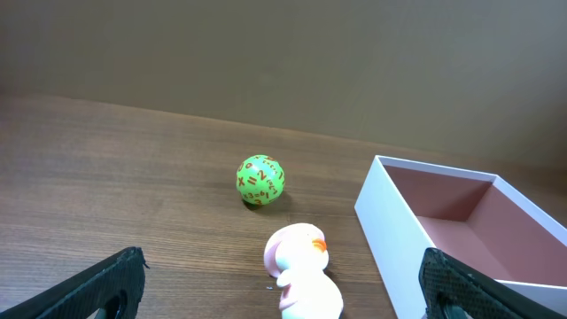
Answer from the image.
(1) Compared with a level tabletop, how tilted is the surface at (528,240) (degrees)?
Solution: 87
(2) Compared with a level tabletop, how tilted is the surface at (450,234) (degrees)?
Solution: 1
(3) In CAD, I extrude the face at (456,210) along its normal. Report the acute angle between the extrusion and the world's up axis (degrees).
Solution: 88
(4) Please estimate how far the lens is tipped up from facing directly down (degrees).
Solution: 61
